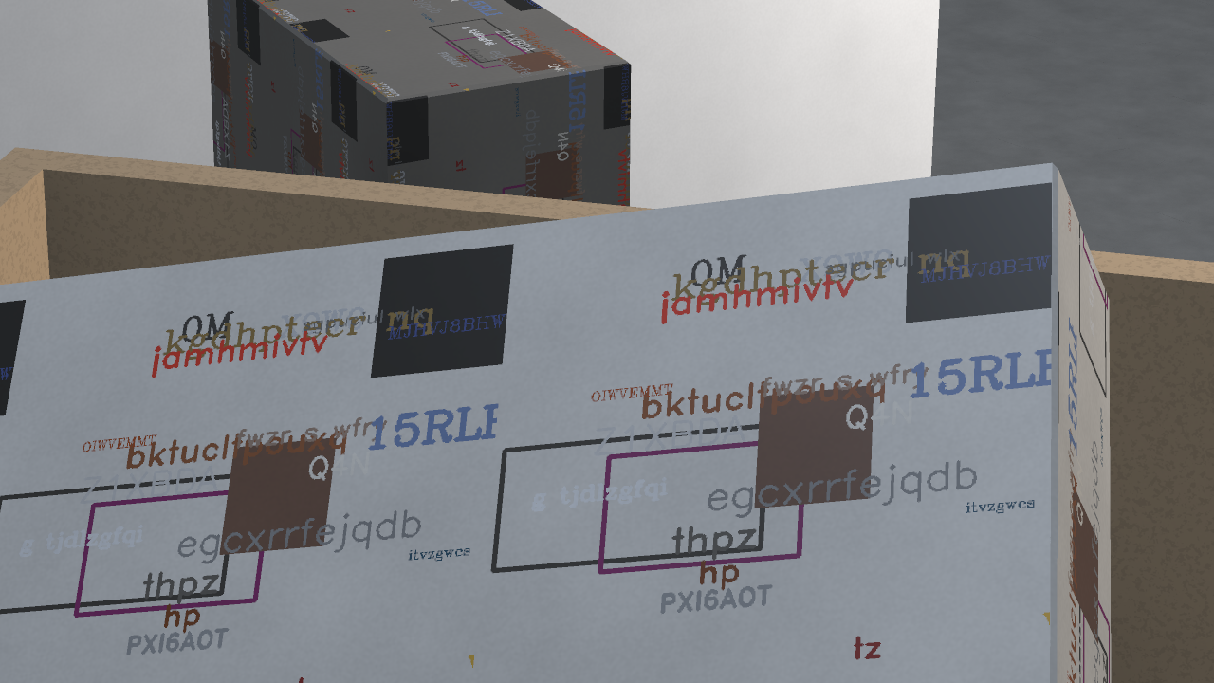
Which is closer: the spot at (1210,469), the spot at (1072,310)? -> The spot at (1072,310).
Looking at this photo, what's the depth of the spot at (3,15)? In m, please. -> 0.851 metres.
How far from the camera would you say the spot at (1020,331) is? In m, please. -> 0.502 metres.
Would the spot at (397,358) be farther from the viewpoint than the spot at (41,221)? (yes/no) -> No.
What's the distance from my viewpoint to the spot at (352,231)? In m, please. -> 0.684 metres.
